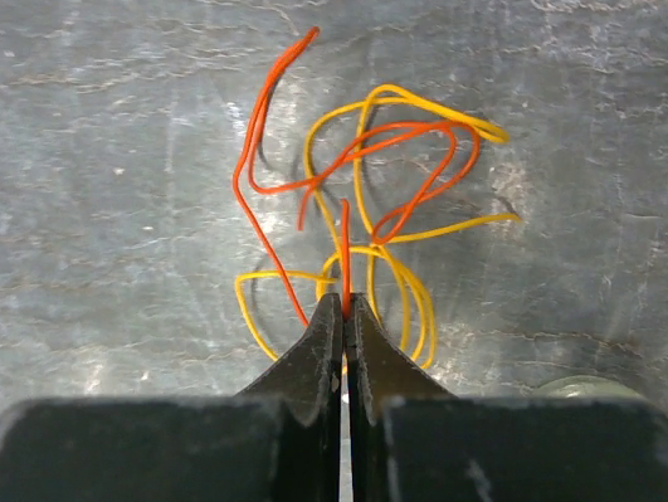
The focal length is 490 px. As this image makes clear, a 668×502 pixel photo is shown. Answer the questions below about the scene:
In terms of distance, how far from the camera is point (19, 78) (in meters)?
0.203

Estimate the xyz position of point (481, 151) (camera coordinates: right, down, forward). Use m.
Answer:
(0.052, -0.035, 0.170)

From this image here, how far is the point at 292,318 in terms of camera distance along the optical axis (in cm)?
20.7

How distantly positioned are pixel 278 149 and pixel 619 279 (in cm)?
13.3

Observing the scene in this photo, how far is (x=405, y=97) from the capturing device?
171mm

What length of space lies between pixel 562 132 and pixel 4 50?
8.57 inches

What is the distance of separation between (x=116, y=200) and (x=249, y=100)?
2.91 inches

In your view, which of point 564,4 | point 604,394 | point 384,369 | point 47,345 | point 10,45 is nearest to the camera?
point 384,369

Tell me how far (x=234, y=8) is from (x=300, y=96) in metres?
0.038

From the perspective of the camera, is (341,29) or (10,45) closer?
(341,29)

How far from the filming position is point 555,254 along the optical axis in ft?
0.573

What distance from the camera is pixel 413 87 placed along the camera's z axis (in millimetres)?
169

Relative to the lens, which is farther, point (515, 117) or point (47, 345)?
point (47, 345)

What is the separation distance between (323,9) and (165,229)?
0.107 m

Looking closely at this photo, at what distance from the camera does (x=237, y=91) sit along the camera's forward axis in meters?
0.184

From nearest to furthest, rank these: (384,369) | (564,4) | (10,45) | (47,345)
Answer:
(384,369) < (564,4) < (10,45) < (47,345)

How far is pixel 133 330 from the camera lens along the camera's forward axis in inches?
8.94

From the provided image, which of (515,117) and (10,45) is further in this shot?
(10,45)

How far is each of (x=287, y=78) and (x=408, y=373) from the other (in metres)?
0.127

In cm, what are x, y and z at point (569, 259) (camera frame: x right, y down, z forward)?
(8.5, 0.3, 17.4)

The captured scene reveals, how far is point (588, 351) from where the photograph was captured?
182mm

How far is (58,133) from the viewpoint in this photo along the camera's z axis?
0.206 metres

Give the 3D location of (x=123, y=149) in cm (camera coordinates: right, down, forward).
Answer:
(-8.5, -4.1, 20.1)
